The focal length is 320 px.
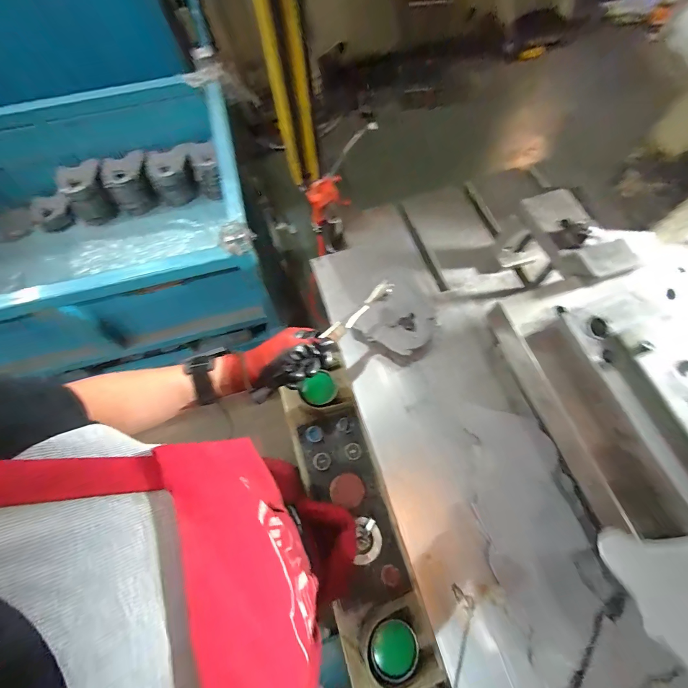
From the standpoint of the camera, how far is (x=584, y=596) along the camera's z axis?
0.422 meters

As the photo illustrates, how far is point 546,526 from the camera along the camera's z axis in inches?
17.68

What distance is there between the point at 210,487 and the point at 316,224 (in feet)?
2.059

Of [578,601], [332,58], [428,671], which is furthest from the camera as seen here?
[332,58]

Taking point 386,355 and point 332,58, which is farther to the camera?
point 332,58

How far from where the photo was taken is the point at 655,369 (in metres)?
0.358

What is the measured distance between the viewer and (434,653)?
1.622 feet

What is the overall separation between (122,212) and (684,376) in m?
1.397

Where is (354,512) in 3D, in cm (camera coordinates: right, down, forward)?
(1.8, 29.4, 56.4)

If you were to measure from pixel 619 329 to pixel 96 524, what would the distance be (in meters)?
0.515

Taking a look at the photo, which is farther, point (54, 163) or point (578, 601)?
point (54, 163)

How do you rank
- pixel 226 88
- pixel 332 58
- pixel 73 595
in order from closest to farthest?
pixel 73 595 → pixel 226 88 → pixel 332 58

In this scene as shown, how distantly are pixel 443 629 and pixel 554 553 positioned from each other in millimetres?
183

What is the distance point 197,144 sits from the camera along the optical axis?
107.7 centimetres

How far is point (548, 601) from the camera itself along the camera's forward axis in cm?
43.5

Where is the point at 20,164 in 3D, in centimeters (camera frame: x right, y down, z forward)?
(-94.3, -52.4, 94.0)

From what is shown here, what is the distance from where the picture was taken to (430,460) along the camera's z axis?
1.723ft

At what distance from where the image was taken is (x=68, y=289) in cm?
67.6

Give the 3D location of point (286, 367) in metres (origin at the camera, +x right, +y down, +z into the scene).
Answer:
(-0.077, 0.031, 0.432)

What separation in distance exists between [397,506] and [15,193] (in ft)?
4.418

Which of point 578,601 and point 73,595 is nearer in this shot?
point 73,595

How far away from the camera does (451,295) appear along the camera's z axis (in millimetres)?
625

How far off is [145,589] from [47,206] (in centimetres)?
128.0
